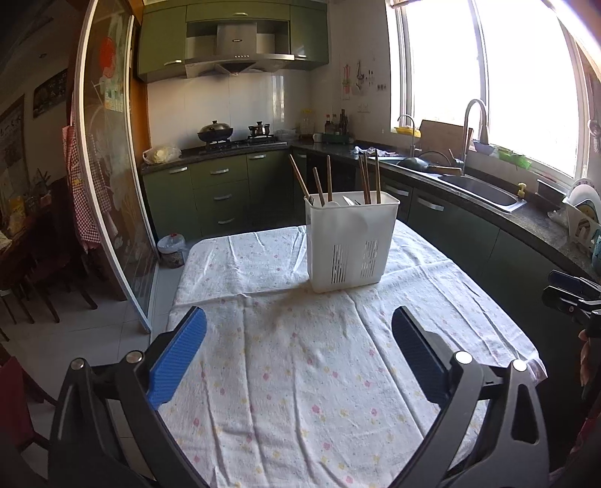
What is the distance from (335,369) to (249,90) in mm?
2450

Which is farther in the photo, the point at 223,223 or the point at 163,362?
the point at 223,223

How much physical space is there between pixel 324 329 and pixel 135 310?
1165 mm

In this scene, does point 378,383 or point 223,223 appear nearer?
point 378,383

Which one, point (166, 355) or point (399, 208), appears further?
point (399, 208)

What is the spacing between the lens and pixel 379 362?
26.4 cm

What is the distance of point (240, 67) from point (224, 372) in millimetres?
2231

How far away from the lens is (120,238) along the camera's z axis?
993 millimetres

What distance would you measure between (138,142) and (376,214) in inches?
79.39

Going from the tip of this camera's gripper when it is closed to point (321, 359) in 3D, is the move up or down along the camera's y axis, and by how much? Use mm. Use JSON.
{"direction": "down", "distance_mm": 114}

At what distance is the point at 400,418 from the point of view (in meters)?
0.19

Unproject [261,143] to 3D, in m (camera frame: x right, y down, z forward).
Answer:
(-0.324, -0.889, 1.853)

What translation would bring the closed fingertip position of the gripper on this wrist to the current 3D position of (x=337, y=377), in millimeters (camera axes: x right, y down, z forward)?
(49, 129, 121)

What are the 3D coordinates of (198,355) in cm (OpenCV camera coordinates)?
(-14.0, 15.3, 27.7)

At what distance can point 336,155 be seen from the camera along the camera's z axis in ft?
4.17

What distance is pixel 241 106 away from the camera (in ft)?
6.47

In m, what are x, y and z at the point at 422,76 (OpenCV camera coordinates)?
(0.898, -1.227, 1.151)

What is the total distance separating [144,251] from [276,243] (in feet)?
4.41

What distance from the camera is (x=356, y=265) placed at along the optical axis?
37.3cm

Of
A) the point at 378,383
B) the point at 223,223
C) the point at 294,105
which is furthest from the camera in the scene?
the point at 294,105

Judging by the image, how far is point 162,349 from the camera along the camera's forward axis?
71 millimetres

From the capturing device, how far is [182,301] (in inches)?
14.47

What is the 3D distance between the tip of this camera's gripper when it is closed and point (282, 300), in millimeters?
254

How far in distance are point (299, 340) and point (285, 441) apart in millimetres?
148

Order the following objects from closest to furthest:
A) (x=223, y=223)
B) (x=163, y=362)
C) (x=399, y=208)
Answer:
(x=163, y=362) → (x=399, y=208) → (x=223, y=223)

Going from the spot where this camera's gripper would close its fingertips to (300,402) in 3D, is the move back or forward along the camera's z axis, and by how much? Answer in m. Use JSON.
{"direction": "forward", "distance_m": 0.093}

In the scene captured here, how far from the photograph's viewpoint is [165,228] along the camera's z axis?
5.671ft
